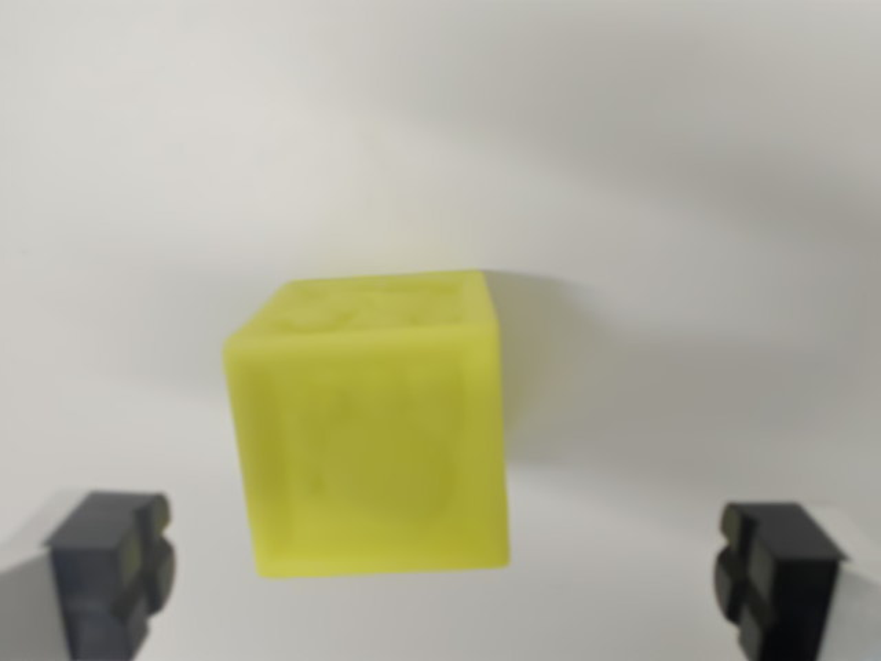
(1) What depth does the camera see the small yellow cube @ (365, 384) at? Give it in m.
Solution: 0.141 m.
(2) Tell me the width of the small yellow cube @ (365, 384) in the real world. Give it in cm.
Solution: 5.4 cm.
